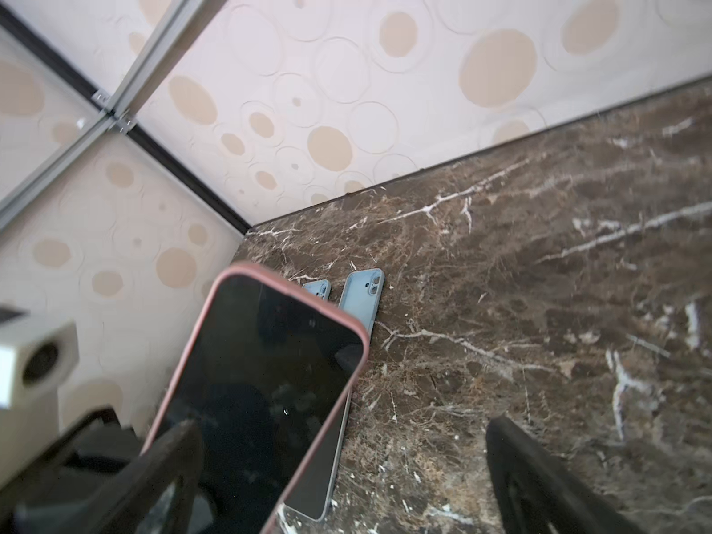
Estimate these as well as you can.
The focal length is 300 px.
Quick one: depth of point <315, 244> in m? ~0.661 m
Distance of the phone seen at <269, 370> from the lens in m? ~0.132 m
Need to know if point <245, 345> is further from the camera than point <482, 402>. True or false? False
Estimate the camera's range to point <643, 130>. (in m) ~0.384 m
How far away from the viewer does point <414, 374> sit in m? ~0.375 m
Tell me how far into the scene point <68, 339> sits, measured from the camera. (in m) ~0.149 m
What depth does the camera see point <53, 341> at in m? ~0.141 m
